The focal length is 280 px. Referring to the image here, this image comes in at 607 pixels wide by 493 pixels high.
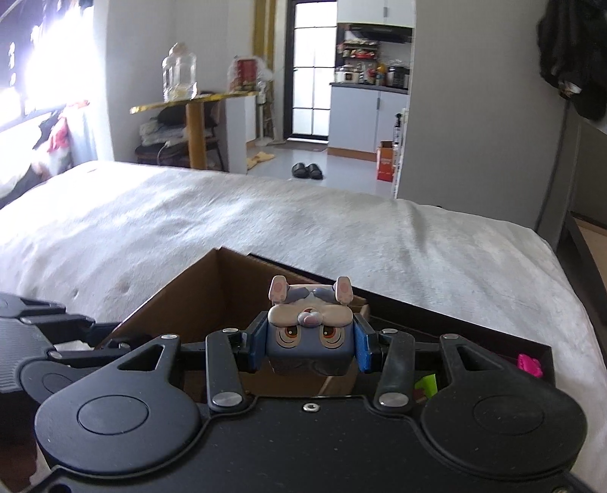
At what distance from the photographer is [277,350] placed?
111mm

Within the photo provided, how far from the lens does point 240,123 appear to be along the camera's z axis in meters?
1.684

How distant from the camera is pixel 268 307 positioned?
0.803 feet

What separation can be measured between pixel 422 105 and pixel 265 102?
6.901ft

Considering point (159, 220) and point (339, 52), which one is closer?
point (159, 220)

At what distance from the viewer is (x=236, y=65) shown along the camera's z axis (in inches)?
34.35

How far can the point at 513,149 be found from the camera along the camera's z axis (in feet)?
3.579

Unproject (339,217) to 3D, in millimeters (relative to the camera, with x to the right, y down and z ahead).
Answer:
(55, -60, 541)

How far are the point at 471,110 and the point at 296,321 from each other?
4.692ft

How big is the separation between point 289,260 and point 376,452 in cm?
37.4

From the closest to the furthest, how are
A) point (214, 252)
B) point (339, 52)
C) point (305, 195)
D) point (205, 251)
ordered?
point (214, 252)
point (205, 251)
point (305, 195)
point (339, 52)

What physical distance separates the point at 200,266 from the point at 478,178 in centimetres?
144.6

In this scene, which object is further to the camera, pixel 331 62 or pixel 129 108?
pixel 331 62

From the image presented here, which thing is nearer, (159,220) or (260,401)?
(260,401)

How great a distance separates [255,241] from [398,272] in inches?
8.95

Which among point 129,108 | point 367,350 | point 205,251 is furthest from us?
point 129,108

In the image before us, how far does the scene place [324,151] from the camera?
2691 mm

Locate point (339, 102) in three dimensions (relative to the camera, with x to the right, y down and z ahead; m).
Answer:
(0.254, -1.322, 2.321)

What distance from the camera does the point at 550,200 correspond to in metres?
1.089

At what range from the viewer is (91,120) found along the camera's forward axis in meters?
1.304

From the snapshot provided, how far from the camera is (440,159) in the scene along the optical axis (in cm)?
127.8

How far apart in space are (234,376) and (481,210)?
62.35 inches

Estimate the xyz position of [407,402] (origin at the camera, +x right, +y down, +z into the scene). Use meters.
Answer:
(0.022, 0.035, 0.054)
